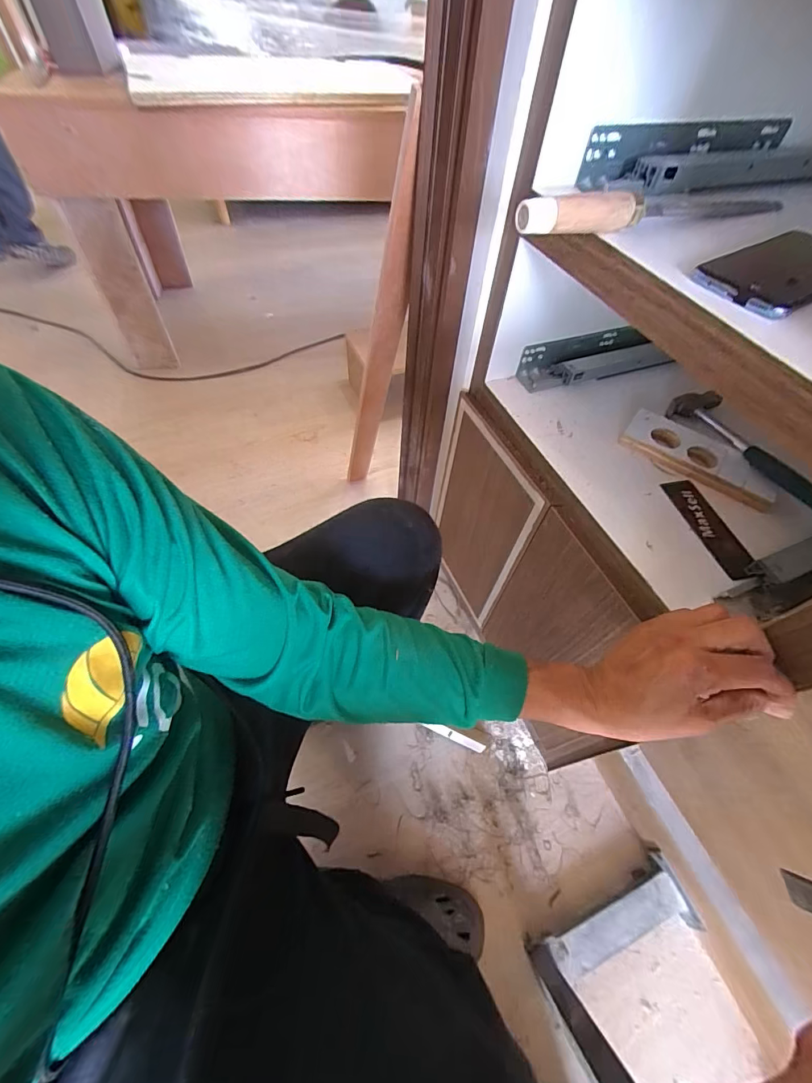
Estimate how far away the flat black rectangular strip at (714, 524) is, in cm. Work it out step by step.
Endpoints: (672, 481), (749, 578)
Physical size ~ 13.8 cm
Size in the image = sqrt((749 - 672)**2 + (578 - 481)**2) = 124 px
Focal length ~ 420 px
Distance from the camera = focal length * physical size / size in the image = 420 * 13.8 / 124 = 46.7 cm
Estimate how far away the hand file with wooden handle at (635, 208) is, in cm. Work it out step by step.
Endpoints: (514, 217), (781, 203)
Physical size ~ 23.2 cm
Size in the image = sqrt((781 - 514)**2 + (217 - 203)**2) = 267 px
Distance from the camera = focal length * physical size / size in the image = 420 * 23.2 / 267 = 36.5 cm
